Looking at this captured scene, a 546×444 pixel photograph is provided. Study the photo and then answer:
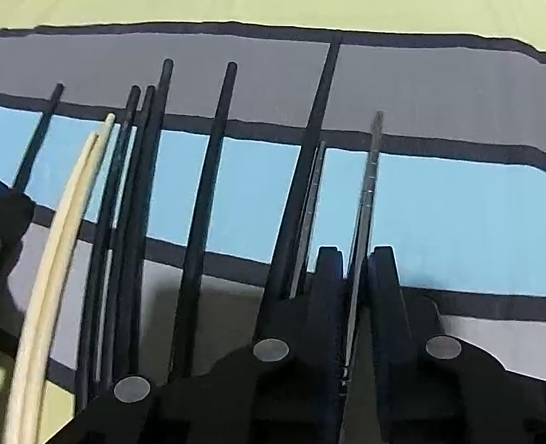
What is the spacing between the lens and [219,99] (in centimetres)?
16.9

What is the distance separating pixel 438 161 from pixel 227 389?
0.332 ft

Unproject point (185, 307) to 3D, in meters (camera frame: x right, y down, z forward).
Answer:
(-0.027, 0.026, 0.135)

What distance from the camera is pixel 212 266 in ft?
0.456

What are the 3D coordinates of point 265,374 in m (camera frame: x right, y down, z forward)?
(-0.002, 0.027, 0.078)

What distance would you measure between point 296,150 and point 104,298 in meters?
0.084

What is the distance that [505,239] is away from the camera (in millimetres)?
122

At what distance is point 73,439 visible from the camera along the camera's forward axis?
6.3 centimetres

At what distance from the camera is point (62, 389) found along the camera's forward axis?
13.0cm

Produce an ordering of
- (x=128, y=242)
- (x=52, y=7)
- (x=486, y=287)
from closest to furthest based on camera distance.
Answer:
(x=486, y=287)
(x=128, y=242)
(x=52, y=7)

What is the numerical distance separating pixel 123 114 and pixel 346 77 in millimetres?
93

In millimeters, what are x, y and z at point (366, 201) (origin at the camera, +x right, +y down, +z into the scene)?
(29, -6, 138)

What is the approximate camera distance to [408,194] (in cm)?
13.5

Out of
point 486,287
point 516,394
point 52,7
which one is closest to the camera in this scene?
point 516,394

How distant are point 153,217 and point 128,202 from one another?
0.013 meters

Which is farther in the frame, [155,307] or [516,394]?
[155,307]

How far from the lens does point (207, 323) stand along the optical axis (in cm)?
13.1

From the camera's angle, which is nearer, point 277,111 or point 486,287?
point 486,287

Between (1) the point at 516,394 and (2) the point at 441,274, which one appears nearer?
(1) the point at 516,394

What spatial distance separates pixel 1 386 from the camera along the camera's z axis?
0.134 meters

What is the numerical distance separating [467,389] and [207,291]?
86 millimetres

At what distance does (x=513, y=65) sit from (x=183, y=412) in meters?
0.163

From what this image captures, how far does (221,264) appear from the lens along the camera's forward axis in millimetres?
139
